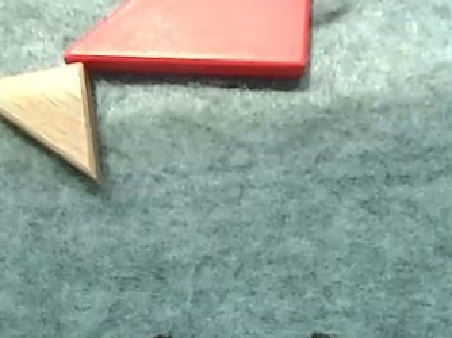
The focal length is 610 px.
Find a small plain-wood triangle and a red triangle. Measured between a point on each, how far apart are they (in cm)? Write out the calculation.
Small plain-wood triangle: at (49, 108), depth ~ 16.8 cm
Red triangle: at (222, 3), depth ~ 17.1 cm
Difference in the image plane ~ 5.6 cm
Depth difference = 17.1 - 16.8 = 0.3 cm
Distance = sqrt(difference in the image plane**2 + depth difference**2) = sqrt(5.6**2 + 0.3**2) = 5.6 cm
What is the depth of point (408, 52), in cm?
17.6
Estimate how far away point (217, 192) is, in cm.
17.2
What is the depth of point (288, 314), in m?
0.166
